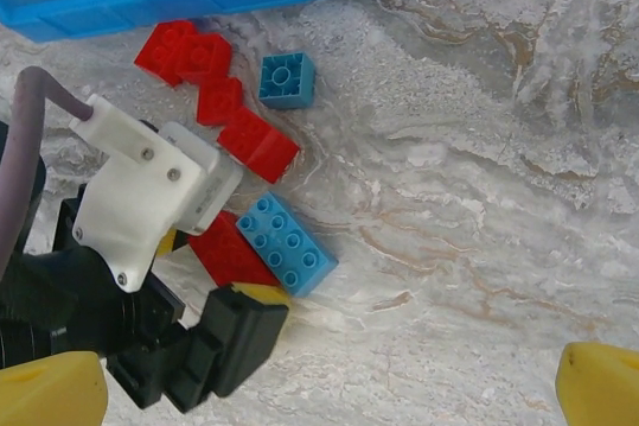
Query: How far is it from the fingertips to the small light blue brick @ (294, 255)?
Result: 19.1 centimetres
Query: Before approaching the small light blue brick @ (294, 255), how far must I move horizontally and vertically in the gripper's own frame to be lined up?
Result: left 2.0 centimetres, down 8.3 centimetres
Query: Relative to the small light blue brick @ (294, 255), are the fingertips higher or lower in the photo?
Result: lower
